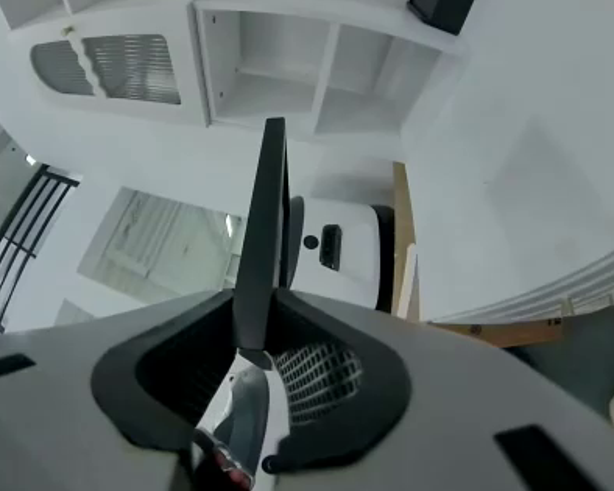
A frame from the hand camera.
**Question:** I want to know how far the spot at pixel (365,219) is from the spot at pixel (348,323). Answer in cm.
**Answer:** 86.8

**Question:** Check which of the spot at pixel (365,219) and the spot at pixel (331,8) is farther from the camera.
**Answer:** spot at pixel (365,219)

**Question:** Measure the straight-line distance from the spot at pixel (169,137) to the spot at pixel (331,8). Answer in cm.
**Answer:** 94.3

